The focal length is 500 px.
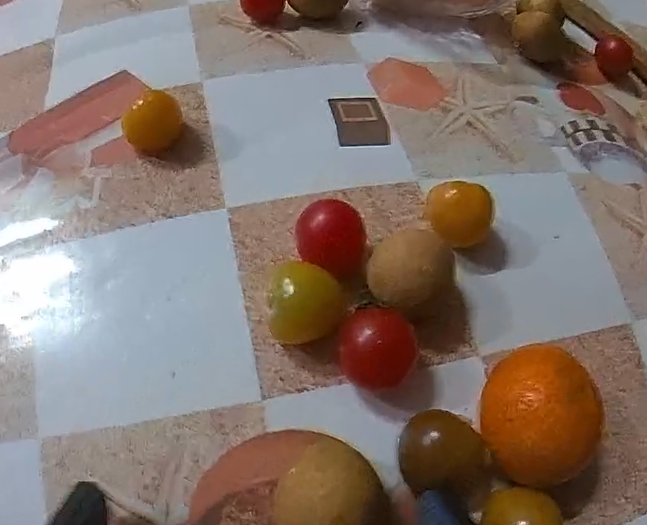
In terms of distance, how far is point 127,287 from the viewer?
14.3cm

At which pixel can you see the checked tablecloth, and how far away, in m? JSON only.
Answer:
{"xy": [128, 291], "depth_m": 0.143}

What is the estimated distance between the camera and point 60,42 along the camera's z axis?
0.201 m

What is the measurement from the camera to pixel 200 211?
0.158 meters

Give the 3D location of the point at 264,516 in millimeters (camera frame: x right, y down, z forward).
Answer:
(-15, 66, 116)

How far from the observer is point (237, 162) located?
16.9cm

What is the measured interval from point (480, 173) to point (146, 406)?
139 millimetres

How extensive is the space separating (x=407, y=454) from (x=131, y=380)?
7.9cm

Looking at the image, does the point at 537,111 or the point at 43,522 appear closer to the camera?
the point at 43,522

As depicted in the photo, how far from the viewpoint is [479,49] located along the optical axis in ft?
0.706

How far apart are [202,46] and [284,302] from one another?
5.31 inches

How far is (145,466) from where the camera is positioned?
0.119m

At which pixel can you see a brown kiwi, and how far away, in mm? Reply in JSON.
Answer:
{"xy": [327, 496], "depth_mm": 101}

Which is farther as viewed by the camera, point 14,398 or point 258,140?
point 258,140

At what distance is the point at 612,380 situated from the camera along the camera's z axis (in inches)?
5.66

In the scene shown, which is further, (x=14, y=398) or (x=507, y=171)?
(x=507, y=171)

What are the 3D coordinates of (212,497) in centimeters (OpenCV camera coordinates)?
(-2.9, 6.1, 11.7)

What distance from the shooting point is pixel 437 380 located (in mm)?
138

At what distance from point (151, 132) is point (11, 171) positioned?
61 millimetres
